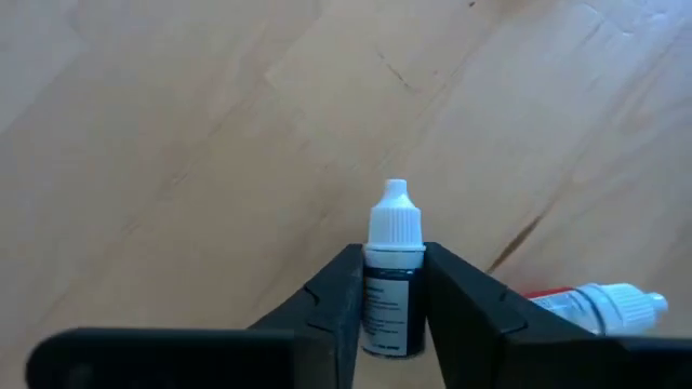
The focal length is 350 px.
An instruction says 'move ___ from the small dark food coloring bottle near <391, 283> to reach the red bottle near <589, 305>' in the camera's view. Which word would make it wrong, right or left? Left.
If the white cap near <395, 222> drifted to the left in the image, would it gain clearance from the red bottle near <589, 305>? Yes.
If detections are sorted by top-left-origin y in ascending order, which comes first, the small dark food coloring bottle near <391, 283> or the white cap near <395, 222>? The white cap.
